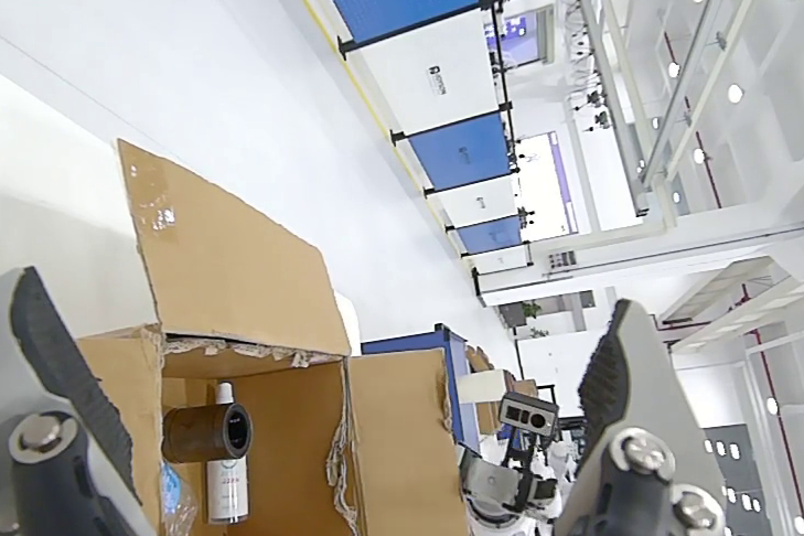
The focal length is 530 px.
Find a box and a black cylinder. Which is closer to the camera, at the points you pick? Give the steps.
Box: at (352, 467), depth ~ 53.3 cm
Black cylinder: at (205, 430), depth ~ 46.8 cm
Depths: 46.8 < 53.3
Answer: black cylinder
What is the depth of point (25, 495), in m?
0.070
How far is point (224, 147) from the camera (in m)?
2.077
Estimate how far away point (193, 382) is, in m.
0.547
